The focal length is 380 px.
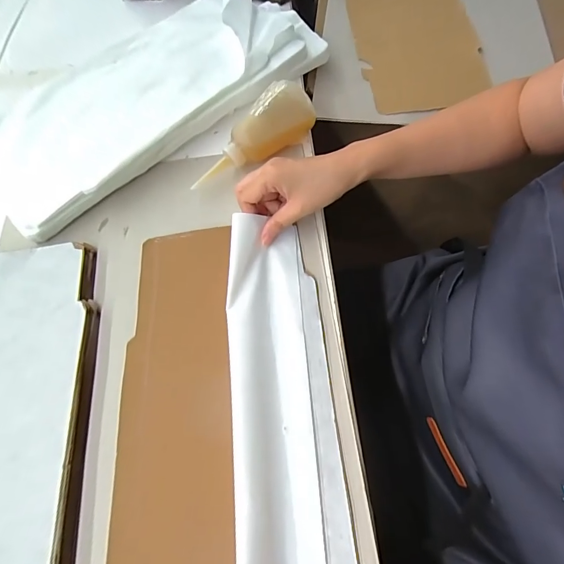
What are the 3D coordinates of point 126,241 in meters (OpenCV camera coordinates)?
(-0.176, -0.049, 0.441)

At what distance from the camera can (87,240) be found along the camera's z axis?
448 mm

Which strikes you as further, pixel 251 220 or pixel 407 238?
pixel 407 238

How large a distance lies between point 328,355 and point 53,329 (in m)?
0.271

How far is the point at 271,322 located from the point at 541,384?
22.8 cm

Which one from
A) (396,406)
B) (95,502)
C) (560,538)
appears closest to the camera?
(560,538)

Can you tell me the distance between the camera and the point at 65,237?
44.7cm

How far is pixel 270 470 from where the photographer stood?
33.8 centimetres

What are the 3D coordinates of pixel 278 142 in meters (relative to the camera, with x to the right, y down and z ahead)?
(-0.003, -0.173, 0.447)

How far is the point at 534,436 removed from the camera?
0.231 metres

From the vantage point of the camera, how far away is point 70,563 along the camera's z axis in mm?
331

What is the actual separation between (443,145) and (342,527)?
364 mm

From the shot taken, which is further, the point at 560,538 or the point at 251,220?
the point at 251,220

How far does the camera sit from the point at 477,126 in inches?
14.44

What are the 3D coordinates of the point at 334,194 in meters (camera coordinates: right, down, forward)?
(0.055, -0.092, 0.374)

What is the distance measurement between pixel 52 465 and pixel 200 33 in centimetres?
51.0

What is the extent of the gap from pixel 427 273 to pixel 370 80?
11.95 inches

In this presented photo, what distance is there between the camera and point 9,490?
34.8 centimetres

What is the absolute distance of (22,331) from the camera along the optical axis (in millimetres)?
396

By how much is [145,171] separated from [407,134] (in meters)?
0.310

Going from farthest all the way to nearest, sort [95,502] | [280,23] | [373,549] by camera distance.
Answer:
[280,23] > [95,502] > [373,549]

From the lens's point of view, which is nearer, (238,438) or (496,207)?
(238,438)

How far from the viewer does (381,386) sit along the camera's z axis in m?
0.612
